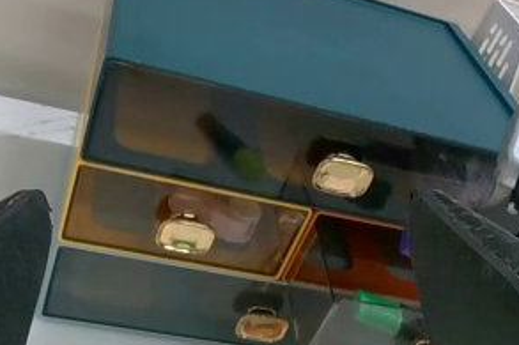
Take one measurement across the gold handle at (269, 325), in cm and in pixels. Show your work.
True size ≈ 3.8 cm
Edge pixels: (238, 321), (287, 328)
Size in the image = √((287 − 238)² + (328 − 321)²) = 49 px
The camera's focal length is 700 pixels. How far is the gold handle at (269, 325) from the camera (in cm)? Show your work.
Distance = focal length × true size ÷ size in the image = 700 × 3.8 ÷ 49 = 54.3 cm
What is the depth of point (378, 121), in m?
0.446
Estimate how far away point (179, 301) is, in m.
0.517
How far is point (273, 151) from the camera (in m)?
0.448
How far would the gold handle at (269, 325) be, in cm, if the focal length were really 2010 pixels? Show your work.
Distance = focal length × true size ÷ size in the image = 2010 × 3.8 ÷ 49 = 155.9 cm
